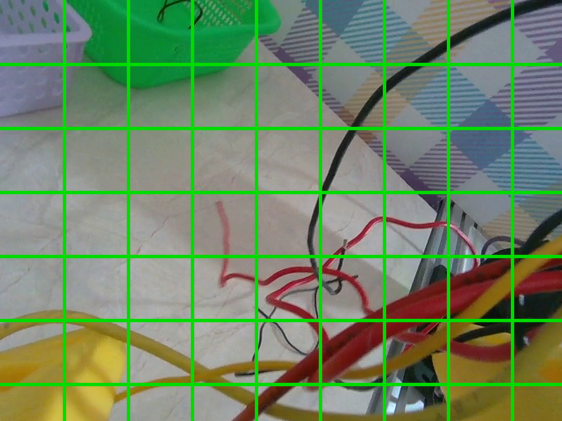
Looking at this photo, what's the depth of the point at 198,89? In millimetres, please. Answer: ~440 mm
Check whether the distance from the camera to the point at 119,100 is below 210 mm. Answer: no
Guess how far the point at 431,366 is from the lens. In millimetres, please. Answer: ~358 mm
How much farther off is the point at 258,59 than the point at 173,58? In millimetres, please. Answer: ~225 mm
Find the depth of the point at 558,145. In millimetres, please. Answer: ~537 mm
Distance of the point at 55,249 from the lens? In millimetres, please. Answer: ~246 mm
